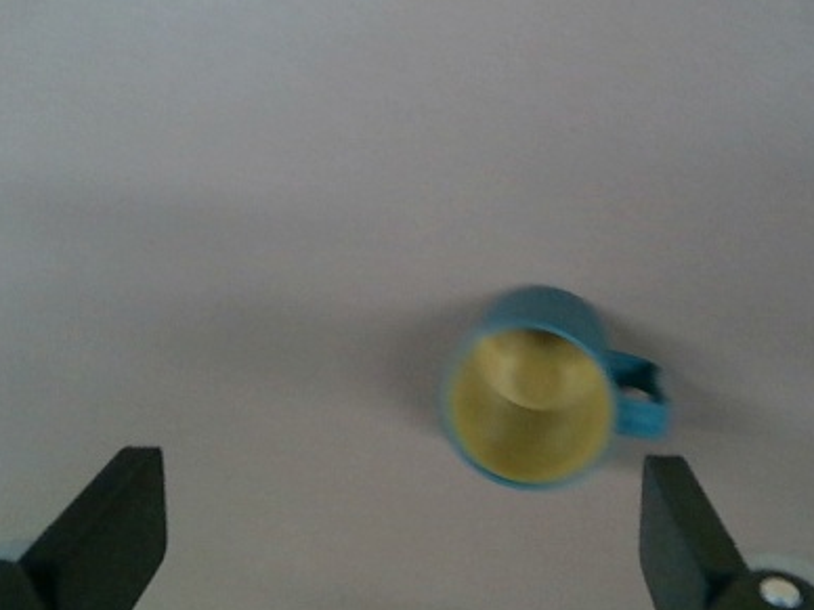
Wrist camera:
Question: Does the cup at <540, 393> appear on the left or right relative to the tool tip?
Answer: That's right.

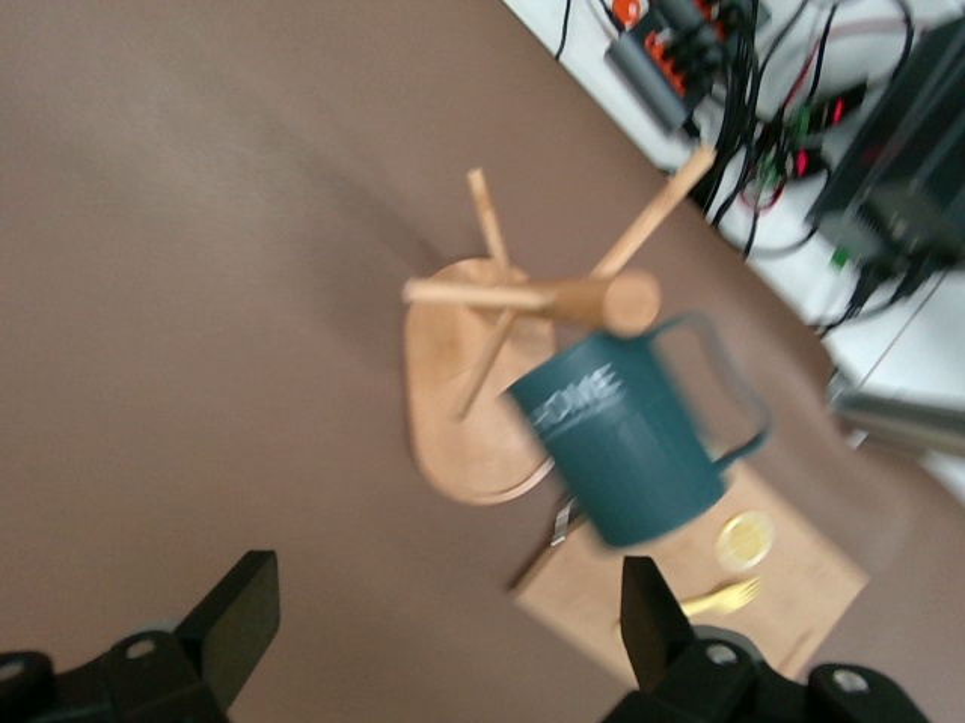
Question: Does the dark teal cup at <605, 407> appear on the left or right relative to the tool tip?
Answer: That's right.

